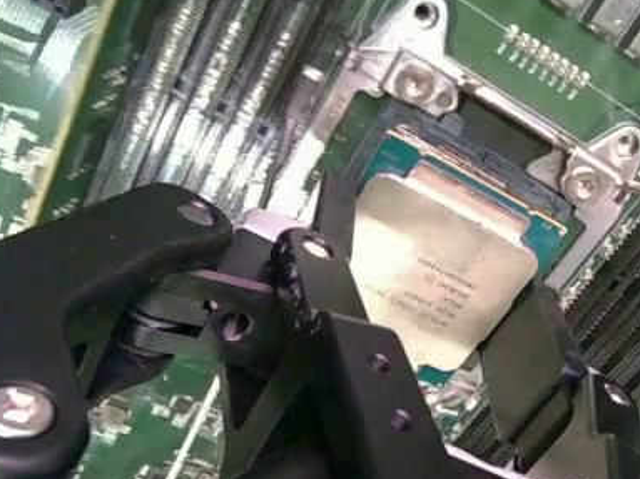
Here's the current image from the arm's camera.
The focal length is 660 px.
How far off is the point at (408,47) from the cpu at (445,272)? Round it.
around 5 cm
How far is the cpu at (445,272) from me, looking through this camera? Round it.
around 14 cm
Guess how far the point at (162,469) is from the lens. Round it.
around 21 cm
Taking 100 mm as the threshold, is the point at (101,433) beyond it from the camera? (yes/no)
yes
